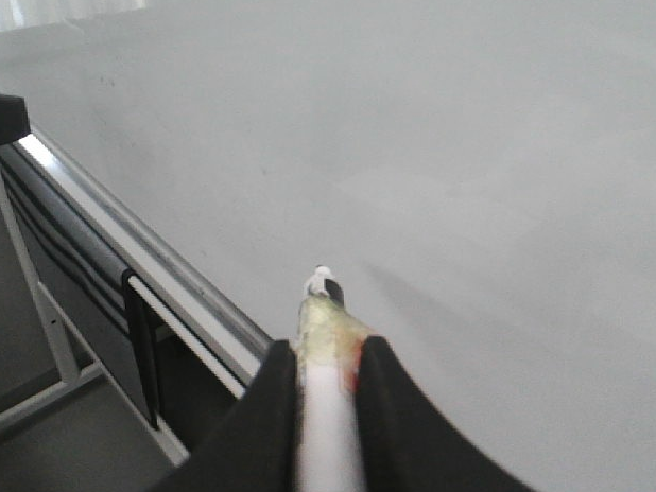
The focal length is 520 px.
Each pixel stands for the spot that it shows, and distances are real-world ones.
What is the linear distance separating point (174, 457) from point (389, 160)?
671mm

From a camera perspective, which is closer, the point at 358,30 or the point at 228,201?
the point at 358,30

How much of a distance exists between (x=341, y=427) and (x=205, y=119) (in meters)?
0.266

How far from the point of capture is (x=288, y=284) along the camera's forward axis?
32.0cm

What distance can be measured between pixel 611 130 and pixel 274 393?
0.128m

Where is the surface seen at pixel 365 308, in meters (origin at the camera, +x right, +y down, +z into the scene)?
(0.020, 0.033, 0.273)

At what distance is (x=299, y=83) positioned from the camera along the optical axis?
9.52 inches

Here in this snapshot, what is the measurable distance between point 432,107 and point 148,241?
13.20 inches

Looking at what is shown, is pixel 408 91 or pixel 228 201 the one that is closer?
pixel 408 91

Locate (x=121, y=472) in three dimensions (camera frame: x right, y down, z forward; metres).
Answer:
(-0.462, 0.506, 1.183)

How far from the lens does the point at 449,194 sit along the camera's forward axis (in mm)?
203

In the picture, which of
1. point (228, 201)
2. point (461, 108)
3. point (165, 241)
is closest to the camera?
point (461, 108)

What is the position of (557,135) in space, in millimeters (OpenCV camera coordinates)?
(73, -35, 165)

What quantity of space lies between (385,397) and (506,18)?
0.130 m

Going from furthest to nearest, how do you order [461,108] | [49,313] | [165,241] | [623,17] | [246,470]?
[49,313] > [165,241] > [461,108] > [623,17] > [246,470]

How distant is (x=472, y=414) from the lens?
9.59 inches

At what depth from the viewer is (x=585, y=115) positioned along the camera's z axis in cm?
15.7

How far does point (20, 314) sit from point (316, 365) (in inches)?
46.86

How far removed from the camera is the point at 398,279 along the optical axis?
245 millimetres

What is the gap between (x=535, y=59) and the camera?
16.1 cm

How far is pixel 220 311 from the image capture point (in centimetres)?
40.2

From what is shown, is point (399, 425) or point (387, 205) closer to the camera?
point (399, 425)

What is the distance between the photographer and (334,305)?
0.134 meters
